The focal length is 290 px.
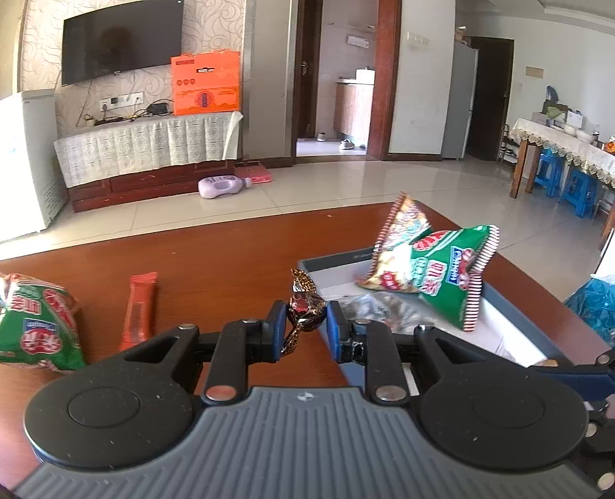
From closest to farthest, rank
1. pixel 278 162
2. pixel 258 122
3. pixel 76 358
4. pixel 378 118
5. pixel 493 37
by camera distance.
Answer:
pixel 76 358 < pixel 258 122 < pixel 278 162 < pixel 378 118 < pixel 493 37

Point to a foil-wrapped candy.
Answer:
[304, 307]

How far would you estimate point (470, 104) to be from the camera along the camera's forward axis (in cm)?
291.8

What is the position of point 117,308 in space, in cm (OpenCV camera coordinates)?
(-20.6, 7.4, 25.5)

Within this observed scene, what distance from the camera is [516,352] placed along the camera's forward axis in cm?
21.5

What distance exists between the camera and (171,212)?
150.1 centimetres

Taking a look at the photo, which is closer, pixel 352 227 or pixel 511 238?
pixel 352 227

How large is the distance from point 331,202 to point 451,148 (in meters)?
2.30

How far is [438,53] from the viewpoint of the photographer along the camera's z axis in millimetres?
2369

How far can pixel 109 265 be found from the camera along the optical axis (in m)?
0.32

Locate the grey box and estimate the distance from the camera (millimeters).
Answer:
[511, 307], 226 millimeters

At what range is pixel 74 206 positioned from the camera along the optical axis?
143.0 cm

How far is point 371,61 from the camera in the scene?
133.78 inches

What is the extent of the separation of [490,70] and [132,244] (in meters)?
5.06

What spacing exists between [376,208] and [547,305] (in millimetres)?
339

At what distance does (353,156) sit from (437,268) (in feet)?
8.93

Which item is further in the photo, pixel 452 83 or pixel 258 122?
pixel 452 83

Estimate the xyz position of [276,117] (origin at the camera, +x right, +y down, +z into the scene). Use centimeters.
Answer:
(-24.7, -95.9, 210.5)

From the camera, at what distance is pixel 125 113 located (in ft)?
5.39
